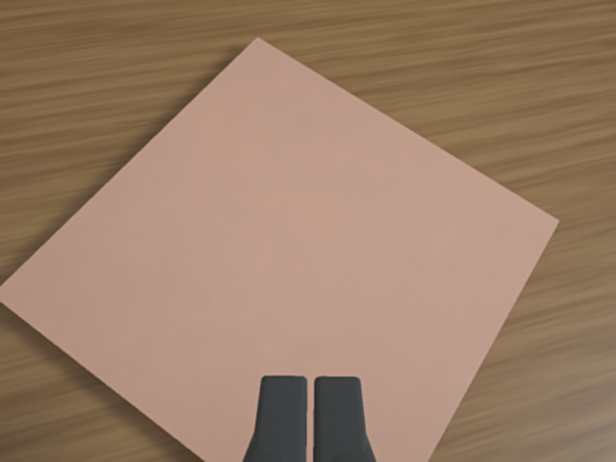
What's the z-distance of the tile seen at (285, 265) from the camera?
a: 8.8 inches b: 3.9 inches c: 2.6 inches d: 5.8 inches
d
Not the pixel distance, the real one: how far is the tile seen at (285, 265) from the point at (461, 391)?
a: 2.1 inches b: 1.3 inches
a
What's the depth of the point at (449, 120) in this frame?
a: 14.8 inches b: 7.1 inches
b
